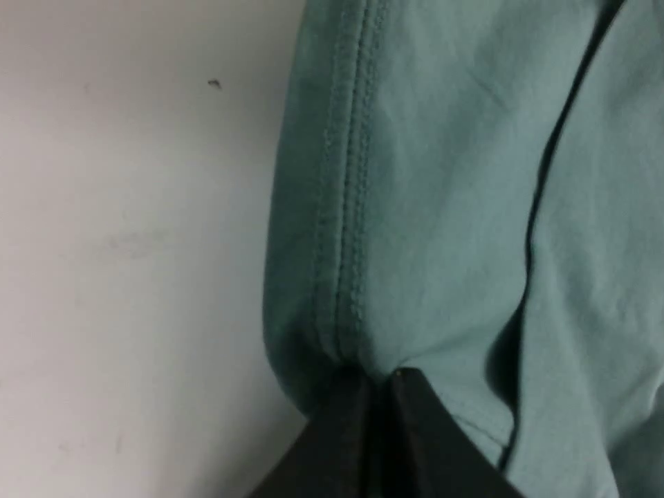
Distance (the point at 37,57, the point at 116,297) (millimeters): 65
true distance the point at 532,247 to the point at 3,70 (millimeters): 160
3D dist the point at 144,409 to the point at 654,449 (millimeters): 184
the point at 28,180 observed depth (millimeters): 168
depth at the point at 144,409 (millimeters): 180
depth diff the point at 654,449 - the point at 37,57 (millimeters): 64
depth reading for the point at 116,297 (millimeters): 176
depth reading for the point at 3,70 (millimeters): 164
